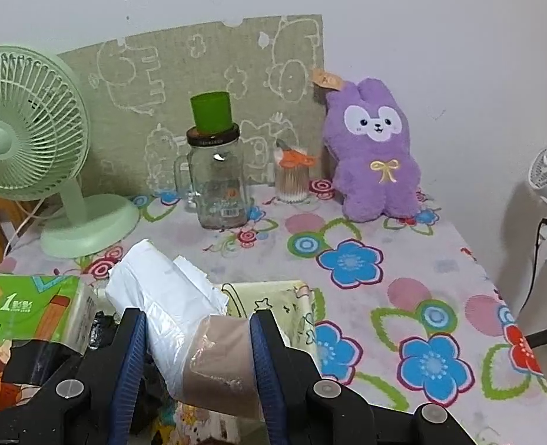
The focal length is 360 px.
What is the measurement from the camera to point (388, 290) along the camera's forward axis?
0.395 m

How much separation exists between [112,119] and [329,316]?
1.543ft

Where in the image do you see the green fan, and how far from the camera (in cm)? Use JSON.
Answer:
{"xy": [12, 132], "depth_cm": 32.5}

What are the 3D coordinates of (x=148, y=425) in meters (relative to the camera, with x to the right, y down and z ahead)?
(-0.091, 0.159, 0.238)

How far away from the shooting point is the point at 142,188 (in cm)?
63.1

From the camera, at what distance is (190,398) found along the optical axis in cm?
10.8

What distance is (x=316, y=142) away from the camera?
616 mm

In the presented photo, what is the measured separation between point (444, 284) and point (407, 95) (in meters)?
0.343

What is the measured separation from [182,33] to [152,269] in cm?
49.6

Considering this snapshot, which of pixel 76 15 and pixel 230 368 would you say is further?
pixel 76 15

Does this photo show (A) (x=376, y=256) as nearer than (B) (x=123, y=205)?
Yes

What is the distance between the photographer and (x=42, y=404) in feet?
0.198

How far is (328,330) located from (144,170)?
1.432 ft

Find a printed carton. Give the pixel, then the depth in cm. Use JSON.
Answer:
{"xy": [194, 432], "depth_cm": 20.1}

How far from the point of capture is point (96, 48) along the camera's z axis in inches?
19.37

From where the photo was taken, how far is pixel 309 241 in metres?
0.482

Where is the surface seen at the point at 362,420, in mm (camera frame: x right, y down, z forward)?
(21, 42, 69)

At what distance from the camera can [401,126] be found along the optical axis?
51.4 centimetres
